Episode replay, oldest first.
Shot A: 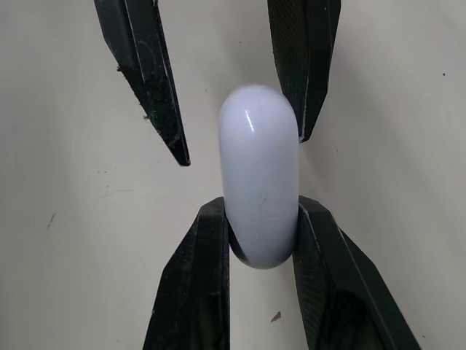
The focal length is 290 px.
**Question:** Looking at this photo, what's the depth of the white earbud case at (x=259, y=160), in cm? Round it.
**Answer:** 7 centimeters

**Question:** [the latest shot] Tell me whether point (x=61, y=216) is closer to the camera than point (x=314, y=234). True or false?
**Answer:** False

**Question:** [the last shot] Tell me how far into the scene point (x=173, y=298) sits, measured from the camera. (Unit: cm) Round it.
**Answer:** 6 centimeters

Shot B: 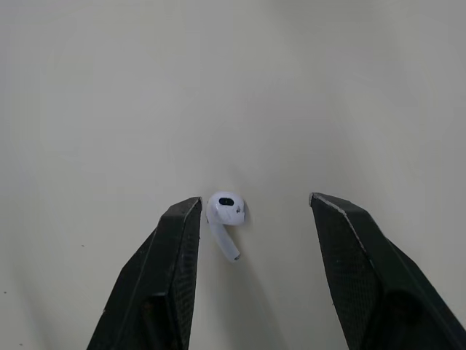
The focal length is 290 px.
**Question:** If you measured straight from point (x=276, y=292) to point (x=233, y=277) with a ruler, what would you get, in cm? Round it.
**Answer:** 2 centimeters

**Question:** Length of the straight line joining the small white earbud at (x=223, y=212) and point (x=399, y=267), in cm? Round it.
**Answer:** 7 centimeters

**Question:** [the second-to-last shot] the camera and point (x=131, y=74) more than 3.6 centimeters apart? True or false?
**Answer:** True

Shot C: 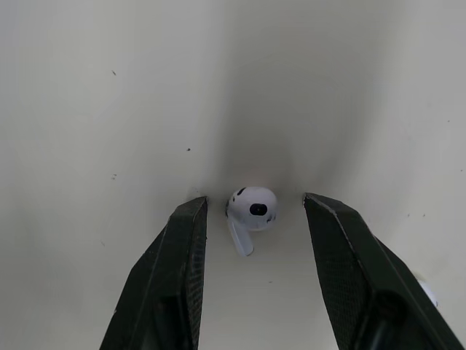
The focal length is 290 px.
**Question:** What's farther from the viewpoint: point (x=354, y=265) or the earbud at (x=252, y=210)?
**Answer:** The earbud at (x=252, y=210)

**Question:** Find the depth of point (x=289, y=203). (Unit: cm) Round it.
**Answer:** 10 centimeters

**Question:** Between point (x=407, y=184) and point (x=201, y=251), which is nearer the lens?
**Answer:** Point (x=201, y=251)

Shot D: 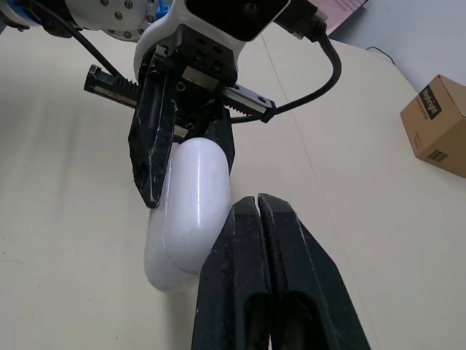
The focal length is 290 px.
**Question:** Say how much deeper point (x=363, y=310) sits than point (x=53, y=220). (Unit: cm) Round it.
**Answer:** 5 centimeters

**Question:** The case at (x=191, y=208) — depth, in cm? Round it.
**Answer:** 9 centimeters

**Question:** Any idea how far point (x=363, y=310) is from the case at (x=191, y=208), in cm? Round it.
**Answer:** 26 centimeters

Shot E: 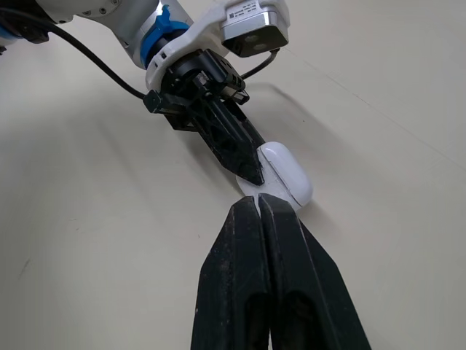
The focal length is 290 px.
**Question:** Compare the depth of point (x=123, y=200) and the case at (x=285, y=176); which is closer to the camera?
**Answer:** The case at (x=285, y=176)

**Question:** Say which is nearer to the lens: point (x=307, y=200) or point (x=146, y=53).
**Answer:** Point (x=307, y=200)

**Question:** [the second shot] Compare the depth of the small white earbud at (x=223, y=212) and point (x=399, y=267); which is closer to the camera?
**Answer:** Point (x=399, y=267)

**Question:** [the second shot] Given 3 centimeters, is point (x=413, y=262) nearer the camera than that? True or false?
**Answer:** False

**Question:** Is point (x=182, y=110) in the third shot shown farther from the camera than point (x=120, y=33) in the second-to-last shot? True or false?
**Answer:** False

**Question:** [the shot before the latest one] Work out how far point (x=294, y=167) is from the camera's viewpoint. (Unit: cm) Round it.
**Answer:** 37 centimeters

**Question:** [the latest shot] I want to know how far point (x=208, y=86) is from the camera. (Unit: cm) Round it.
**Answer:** 21 centimeters

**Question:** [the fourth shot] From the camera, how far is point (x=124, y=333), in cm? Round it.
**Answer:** 19 centimeters

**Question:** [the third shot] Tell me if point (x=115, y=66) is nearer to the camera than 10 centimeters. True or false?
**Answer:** True

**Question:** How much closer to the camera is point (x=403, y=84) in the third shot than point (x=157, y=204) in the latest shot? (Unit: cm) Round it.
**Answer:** 14 centimeters

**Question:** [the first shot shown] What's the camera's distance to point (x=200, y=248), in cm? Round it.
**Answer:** 7 centimeters

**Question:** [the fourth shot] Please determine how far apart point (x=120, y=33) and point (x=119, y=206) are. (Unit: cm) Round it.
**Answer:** 14 centimeters

